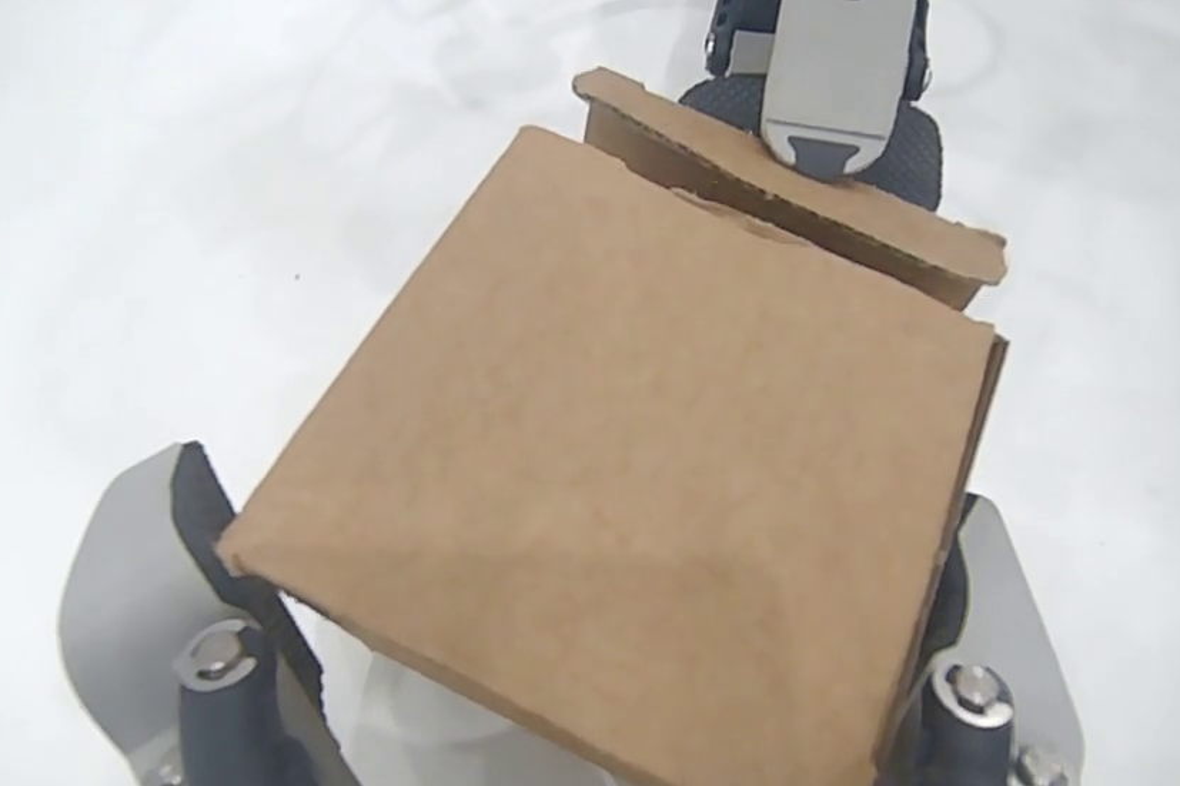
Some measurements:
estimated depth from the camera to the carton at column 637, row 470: 9.0 centimetres.
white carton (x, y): Can't see any white carton.
